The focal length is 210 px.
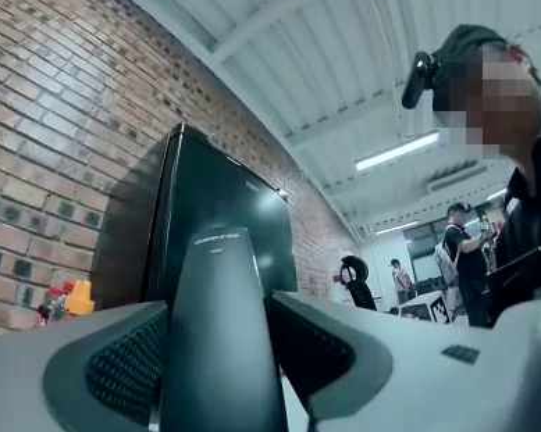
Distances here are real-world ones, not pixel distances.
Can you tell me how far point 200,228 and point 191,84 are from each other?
1146 mm

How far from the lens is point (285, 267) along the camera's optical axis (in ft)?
1.73

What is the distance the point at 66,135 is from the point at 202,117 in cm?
77.2

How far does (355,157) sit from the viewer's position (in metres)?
3.16

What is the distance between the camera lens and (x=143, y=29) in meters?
0.76

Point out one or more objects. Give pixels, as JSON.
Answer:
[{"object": "handset", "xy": [223, 372]}]

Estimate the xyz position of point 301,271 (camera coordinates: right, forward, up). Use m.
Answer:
(0.257, 1.746, -0.455)

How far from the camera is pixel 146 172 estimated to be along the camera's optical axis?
37.8cm

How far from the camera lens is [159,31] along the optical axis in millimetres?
882

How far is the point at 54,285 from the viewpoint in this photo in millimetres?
336

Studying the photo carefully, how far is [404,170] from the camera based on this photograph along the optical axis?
3.25 m

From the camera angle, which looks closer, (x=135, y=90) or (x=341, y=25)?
(x=135, y=90)

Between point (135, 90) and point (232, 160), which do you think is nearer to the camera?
point (232, 160)

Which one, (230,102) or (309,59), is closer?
(230,102)

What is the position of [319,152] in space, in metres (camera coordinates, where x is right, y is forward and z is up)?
(0.717, 2.977, 0.900)

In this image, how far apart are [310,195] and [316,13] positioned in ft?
6.28

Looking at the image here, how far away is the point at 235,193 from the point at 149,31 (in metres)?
1.24

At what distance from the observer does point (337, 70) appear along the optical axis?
188.2 centimetres
